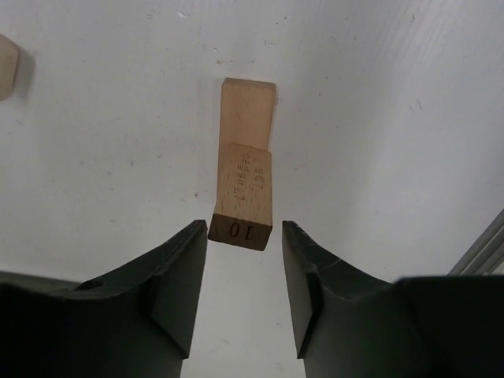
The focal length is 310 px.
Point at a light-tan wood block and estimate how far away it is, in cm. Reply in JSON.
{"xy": [242, 220], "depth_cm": 12.6}
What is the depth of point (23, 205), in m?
0.23
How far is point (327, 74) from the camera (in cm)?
17.3
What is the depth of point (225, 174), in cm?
15.3
